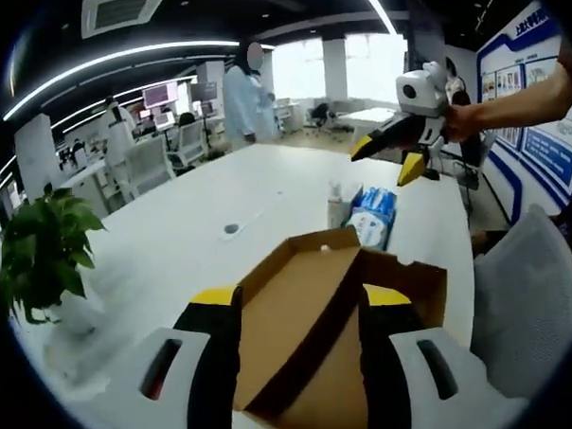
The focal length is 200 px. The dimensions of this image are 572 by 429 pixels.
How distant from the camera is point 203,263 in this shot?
0.419 m

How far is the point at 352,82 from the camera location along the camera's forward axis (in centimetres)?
384.1

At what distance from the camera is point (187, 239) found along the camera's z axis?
0.495m

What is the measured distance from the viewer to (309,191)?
652 millimetres

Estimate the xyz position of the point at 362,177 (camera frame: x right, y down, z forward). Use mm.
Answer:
(287, -138, 712)

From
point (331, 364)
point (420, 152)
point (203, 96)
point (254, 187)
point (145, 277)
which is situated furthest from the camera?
point (203, 96)

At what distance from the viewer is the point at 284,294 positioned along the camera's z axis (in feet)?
0.982

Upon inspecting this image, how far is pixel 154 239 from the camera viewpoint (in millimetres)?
501

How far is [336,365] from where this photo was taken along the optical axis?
222mm

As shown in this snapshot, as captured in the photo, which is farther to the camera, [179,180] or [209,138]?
[209,138]

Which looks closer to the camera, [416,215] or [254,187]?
[416,215]

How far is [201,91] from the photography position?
294.8 centimetres

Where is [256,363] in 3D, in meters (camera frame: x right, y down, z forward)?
(-0.036, 0.171, 0.183)

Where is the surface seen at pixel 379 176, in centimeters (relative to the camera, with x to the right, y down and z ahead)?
(36.0, -14.4, 71.0)

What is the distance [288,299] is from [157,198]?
727 millimetres

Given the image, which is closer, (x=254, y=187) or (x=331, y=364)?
(x=331, y=364)

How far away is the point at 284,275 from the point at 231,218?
0.890ft

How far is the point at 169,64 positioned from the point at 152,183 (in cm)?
498.3

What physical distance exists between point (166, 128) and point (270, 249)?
316.0 centimetres

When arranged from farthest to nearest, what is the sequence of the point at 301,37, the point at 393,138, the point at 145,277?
the point at 301,37 > the point at 145,277 > the point at 393,138

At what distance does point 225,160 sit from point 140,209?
52.2cm

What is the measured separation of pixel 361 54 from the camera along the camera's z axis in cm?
335.4

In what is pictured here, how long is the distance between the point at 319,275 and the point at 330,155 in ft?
2.476
